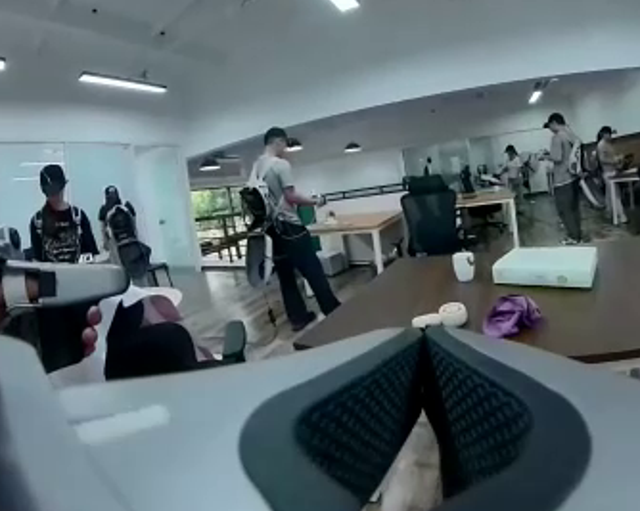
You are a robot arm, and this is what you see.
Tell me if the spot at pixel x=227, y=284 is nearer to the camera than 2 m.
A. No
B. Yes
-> A
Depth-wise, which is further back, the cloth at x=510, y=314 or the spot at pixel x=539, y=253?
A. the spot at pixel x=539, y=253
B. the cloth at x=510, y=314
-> A
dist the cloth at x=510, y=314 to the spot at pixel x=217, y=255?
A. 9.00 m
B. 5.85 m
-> B
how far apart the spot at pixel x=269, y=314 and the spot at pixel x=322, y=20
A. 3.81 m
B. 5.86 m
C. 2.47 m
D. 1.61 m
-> A
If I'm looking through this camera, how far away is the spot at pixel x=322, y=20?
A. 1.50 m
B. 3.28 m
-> B
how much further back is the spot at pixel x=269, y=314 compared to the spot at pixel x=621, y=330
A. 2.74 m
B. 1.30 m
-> A
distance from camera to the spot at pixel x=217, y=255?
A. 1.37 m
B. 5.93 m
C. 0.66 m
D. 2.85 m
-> B
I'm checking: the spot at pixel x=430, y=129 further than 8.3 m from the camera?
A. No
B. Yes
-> A
